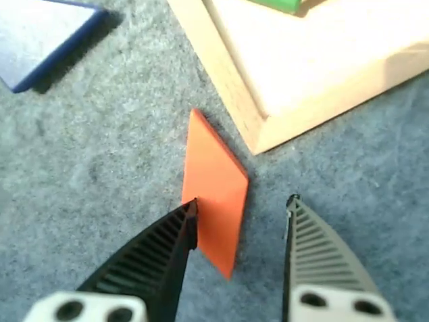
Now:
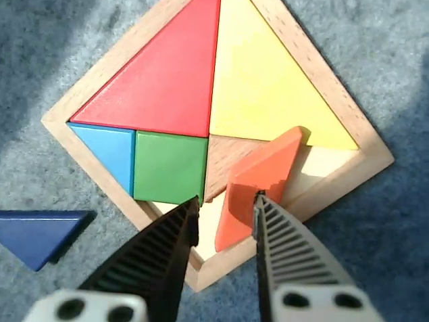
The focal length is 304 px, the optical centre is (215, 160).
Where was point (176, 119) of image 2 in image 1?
out of view
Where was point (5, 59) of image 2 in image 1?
out of view
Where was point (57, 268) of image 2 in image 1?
[45, 101]
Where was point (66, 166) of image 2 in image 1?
out of view
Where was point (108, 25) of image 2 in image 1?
out of view
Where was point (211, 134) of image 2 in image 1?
out of view
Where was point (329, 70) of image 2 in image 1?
out of view
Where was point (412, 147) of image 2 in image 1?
out of view
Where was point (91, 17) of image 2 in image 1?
out of view
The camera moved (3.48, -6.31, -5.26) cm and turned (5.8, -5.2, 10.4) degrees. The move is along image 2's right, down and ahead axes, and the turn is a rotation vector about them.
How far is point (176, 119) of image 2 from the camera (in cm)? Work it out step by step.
Match in image 1: out of view, so can't triangulate
Depth ≈ 14.2 cm
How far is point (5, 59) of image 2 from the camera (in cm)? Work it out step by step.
Match in image 1: out of view, so can't triangulate
Depth ≈ 15.4 cm
